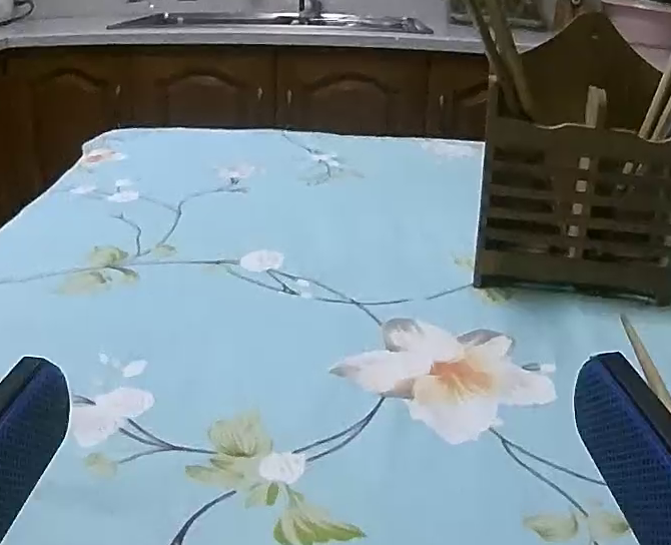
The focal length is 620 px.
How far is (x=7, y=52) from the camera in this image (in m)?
1.354

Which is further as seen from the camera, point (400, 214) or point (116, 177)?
point (116, 177)

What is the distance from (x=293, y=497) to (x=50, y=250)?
28.6cm

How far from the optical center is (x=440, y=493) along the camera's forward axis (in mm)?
251

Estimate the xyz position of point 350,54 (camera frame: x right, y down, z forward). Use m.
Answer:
(0.035, -0.497, 1.357)

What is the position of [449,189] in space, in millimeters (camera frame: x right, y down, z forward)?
(108, -77, 575)

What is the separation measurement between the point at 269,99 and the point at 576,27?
1.098 m

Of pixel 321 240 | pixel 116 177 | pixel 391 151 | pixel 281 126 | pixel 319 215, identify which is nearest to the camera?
pixel 321 240

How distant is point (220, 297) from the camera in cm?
38.9

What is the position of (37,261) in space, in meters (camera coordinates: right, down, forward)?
(-0.214, -0.003, 0.410)

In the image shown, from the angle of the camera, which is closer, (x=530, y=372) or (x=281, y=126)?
(x=530, y=372)

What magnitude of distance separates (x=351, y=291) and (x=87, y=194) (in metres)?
0.279

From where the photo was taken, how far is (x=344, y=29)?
54.43 inches

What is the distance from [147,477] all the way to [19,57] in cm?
146.8

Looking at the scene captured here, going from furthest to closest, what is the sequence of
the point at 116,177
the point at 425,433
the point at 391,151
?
1. the point at 391,151
2. the point at 116,177
3. the point at 425,433

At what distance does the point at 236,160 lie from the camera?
0.627 metres

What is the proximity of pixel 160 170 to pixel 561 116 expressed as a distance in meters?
0.386

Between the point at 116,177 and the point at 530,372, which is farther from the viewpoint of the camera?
the point at 116,177

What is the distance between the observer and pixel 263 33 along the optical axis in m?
1.330

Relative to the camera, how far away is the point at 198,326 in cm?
35.7

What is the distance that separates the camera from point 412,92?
139.3 centimetres

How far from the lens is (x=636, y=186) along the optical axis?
0.363m
